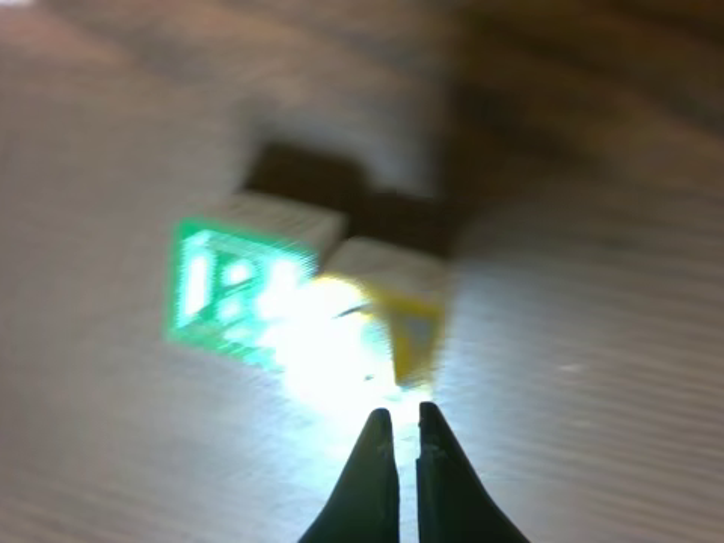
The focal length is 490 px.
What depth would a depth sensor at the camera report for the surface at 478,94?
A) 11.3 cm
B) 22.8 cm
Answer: A
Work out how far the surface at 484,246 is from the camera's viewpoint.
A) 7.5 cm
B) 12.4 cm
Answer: B
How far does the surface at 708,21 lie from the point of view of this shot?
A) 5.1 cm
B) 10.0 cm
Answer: B
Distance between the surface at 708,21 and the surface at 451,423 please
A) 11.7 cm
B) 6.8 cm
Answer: A
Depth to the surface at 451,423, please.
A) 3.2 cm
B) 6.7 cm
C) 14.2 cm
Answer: C
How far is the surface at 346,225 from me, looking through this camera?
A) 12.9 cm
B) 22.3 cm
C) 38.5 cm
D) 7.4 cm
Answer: A
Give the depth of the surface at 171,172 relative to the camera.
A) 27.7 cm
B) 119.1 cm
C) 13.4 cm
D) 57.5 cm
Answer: C
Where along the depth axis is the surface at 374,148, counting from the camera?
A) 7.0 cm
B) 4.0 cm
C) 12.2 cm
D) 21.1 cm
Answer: C
